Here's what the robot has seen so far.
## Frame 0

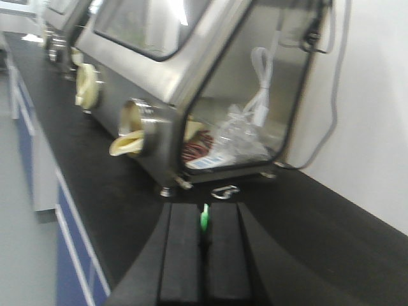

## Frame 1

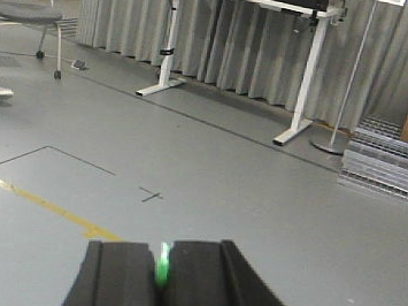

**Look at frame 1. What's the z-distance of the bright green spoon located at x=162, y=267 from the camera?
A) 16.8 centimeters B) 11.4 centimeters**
B

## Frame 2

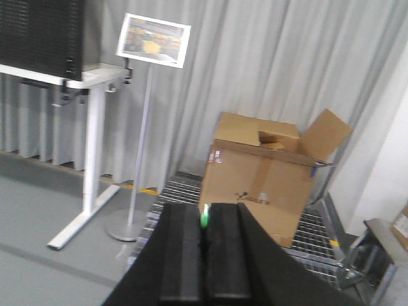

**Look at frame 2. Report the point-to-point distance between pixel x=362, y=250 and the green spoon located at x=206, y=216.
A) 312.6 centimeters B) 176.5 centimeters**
B

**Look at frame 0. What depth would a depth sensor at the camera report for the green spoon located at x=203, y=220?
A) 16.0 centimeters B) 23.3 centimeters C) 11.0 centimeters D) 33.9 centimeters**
C

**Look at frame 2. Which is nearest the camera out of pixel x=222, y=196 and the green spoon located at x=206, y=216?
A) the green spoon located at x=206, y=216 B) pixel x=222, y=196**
A

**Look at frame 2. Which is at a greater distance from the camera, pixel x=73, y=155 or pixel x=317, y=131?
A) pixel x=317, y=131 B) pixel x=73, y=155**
B

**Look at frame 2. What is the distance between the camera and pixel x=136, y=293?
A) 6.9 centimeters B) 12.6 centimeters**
A

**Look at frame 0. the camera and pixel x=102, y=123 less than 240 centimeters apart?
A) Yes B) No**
A

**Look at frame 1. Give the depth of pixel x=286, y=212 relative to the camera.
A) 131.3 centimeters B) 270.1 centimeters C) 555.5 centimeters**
B

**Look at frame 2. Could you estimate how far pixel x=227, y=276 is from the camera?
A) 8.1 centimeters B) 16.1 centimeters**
A

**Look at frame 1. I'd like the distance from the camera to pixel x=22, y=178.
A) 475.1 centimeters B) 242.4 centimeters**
B

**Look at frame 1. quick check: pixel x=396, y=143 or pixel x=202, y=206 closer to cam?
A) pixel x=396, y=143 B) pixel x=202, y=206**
B

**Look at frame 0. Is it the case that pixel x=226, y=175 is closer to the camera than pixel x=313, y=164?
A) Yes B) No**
A

